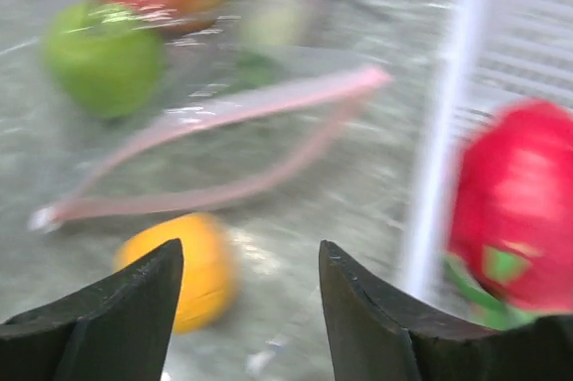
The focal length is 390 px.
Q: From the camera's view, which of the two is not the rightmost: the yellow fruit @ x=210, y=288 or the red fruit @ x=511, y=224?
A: the yellow fruit
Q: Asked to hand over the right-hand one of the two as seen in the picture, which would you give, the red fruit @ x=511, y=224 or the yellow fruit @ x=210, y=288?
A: the red fruit
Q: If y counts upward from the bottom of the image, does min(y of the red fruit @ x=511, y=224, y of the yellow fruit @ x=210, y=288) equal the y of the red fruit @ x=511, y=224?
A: no
